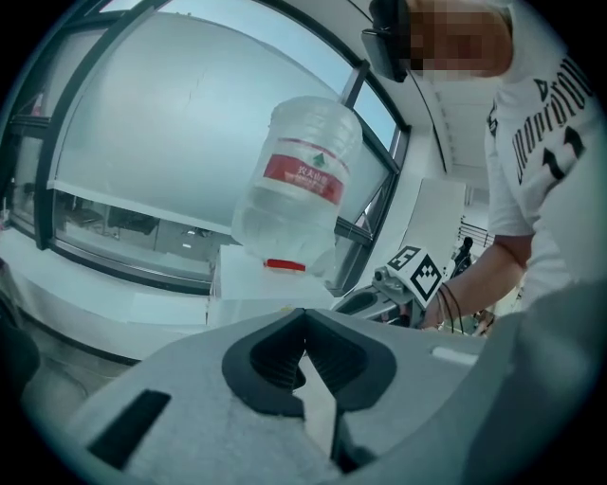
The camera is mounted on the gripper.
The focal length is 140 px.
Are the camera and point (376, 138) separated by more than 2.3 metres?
No
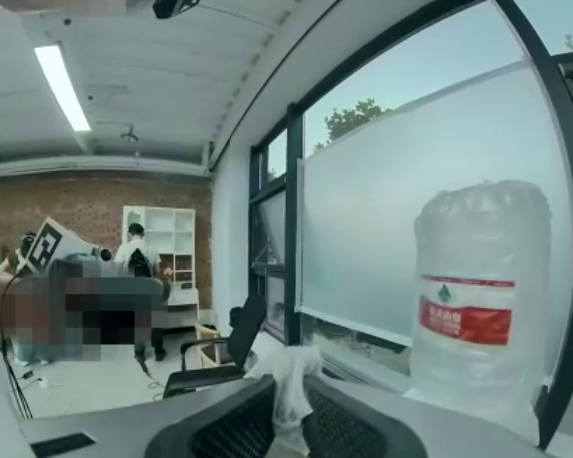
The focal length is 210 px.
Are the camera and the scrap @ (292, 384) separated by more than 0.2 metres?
No
